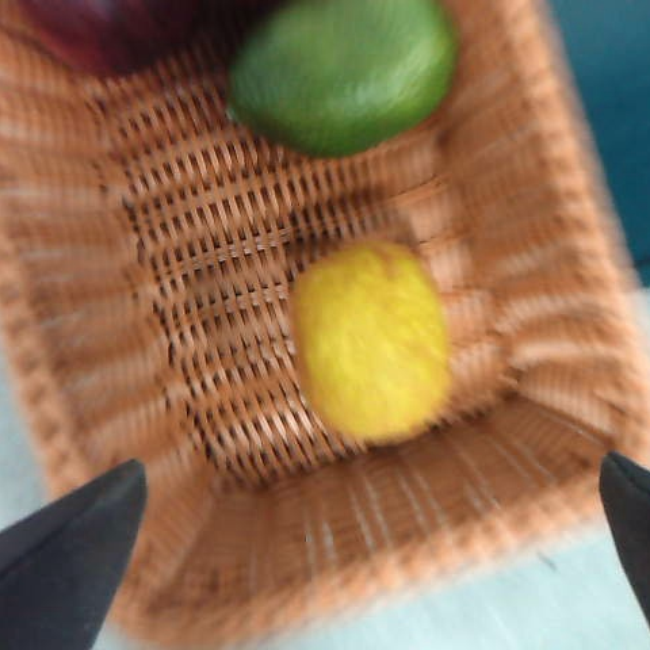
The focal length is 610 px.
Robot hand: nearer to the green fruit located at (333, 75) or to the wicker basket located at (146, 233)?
the green fruit

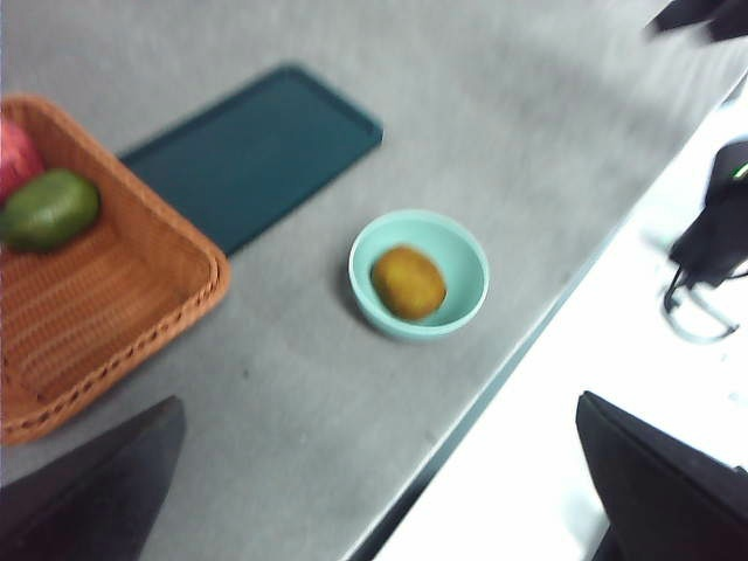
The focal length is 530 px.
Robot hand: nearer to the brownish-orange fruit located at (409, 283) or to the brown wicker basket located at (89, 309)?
the brownish-orange fruit

